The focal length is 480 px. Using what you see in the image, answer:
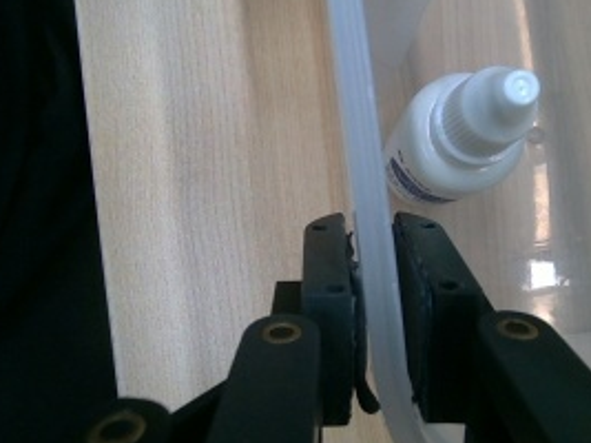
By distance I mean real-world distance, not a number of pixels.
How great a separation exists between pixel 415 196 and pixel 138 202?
0.10 m

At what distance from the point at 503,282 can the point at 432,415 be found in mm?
111

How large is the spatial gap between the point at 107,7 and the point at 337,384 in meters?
0.16

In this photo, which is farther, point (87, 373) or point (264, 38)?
point (87, 373)

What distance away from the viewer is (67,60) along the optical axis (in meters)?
0.23

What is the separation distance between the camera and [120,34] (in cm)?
17.4

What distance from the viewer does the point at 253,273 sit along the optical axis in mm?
171

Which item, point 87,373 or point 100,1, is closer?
point 100,1

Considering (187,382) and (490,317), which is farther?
(187,382)

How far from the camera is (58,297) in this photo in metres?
0.23

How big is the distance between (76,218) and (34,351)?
6.4 centimetres

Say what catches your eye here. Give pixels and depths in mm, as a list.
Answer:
- small white dropper bottle [463,138]: 99 mm

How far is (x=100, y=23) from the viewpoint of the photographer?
0.571 feet

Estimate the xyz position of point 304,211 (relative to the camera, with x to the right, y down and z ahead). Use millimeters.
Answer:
(3, -4, 170)

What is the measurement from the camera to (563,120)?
166 millimetres

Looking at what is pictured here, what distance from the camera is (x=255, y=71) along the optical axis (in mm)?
172

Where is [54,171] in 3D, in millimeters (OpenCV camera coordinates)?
(-112, -23, 231)

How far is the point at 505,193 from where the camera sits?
0.547 ft
